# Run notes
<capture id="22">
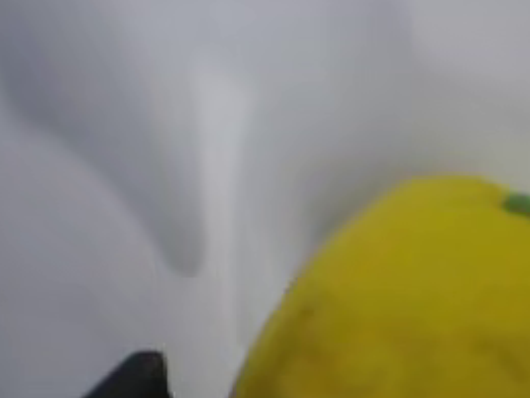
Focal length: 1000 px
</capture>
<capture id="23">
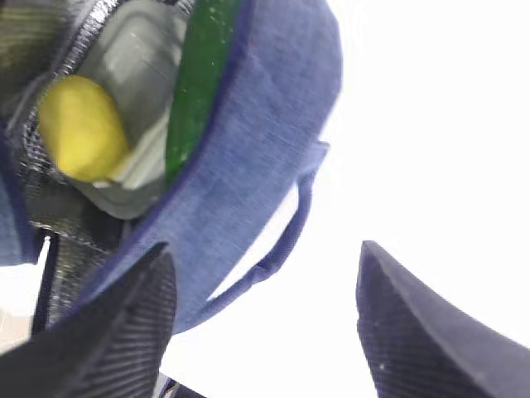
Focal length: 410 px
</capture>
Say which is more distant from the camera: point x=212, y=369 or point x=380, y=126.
Point x=212, y=369.
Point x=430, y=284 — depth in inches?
Around 12.3 in.
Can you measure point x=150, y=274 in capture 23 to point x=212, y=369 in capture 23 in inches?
Around 12.4 in.
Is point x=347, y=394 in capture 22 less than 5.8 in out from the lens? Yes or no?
Yes.
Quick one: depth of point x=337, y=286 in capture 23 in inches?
Around 13.0 in.
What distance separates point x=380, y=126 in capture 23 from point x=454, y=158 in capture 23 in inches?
Around 2.3 in.
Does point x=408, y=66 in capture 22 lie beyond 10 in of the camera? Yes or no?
No.
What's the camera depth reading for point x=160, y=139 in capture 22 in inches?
Around 5.8 in.
